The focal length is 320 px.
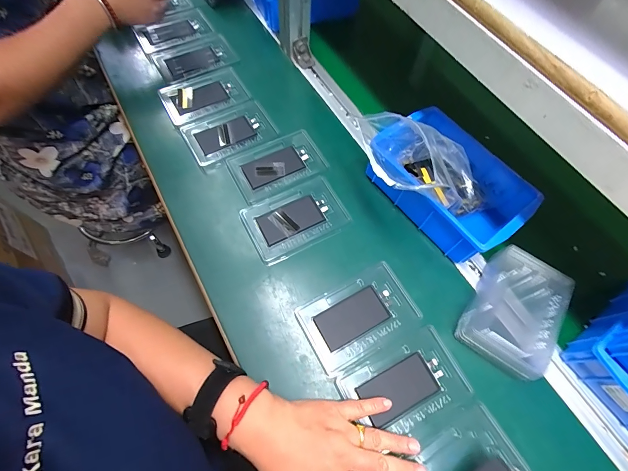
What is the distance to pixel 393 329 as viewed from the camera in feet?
1.226

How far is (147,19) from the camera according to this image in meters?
0.523

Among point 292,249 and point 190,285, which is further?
point 190,285

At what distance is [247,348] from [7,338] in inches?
8.48

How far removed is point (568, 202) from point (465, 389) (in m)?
0.304

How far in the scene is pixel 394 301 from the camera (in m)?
0.390

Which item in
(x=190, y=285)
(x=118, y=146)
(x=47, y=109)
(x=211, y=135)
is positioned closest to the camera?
(x=211, y=135)

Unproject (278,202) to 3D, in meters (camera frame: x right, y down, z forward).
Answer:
(-0.049, -0.046, 0.441)

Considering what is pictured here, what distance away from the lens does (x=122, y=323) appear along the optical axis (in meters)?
0.319

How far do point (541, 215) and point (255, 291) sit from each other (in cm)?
42.8

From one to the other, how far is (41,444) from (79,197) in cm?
73.8

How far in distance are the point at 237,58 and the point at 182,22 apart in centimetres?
13.0

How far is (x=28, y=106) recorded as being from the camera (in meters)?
0.518

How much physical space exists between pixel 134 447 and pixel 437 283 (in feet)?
1.138

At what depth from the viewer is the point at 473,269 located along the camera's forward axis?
0.427 meters

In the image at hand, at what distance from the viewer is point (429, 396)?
0.348 meters

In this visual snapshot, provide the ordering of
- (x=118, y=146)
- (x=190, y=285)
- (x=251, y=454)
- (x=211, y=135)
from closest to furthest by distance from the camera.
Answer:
(x=251, y=454) → (x=211, y=135) → (x=118, y=146) → (x=190, y=285)

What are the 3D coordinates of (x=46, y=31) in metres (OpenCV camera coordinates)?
(-0.354, -0.269, 0.424)

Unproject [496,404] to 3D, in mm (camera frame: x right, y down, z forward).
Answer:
(198, 183, 348)

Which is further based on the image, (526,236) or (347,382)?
(526,236)

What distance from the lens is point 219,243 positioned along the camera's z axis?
41.7 centimetres

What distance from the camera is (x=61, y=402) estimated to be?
195 mm
